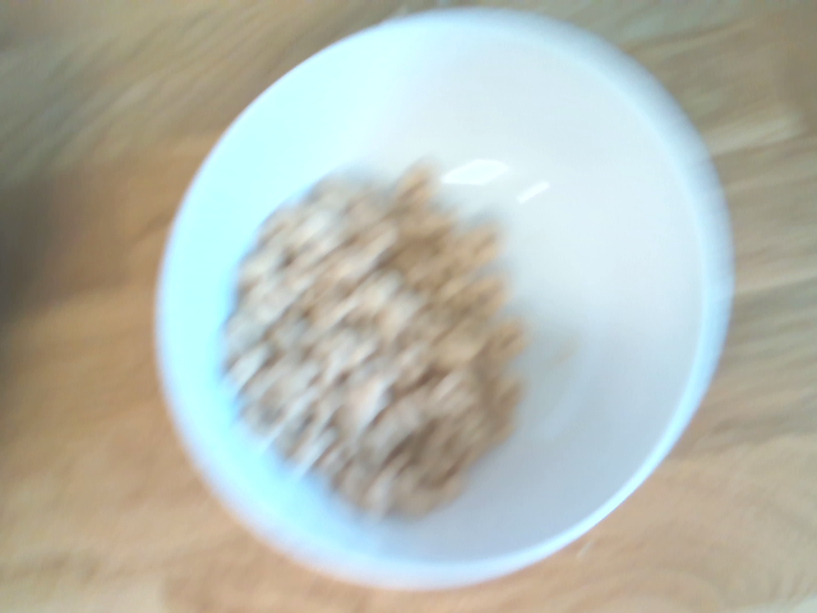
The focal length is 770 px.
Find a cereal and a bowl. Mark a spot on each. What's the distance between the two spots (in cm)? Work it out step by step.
Cereal: pixel (375, 382), depth ~ 24.7 cm
Bowl: pixel (613, 257), depth ~ 25.2 cm
Offset across the image ~ 8.7 cm
Depth offset = 25.2 - 24.7 = 0.5 cm
Total distance = sqrt(offset across the image**2 + depth offset**2) = sqrt(8.7**2 + 0.5**2) = 8.7 cm
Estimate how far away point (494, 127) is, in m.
0.259
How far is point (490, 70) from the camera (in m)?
0.241
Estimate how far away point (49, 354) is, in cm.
27.7
